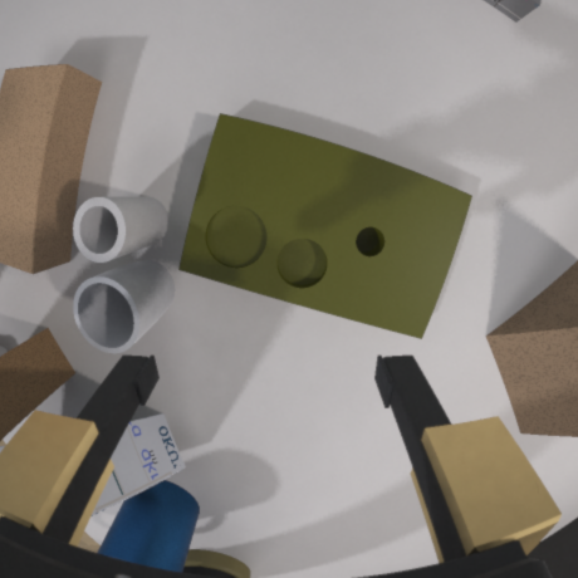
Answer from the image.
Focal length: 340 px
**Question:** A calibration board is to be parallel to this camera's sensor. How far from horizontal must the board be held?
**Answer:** Approximately 15°

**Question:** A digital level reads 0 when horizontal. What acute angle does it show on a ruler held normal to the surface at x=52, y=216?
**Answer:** Approximately 0°

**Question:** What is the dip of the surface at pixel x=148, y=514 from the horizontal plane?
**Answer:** Approximately 90°

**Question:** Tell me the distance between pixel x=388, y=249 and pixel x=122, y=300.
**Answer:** Approximately 16.5 centimeters

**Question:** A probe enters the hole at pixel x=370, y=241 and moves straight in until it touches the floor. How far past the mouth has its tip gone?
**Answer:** Approximately 1.6 centimeters

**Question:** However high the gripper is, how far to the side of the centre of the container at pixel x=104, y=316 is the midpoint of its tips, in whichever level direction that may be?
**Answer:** Approximately 8.5 centimeters

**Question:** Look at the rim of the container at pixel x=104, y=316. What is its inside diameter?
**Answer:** Approximately 3.5 centimeters

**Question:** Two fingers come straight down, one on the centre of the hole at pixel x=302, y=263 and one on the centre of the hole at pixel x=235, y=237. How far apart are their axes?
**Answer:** Approximately 3.9 centimeters

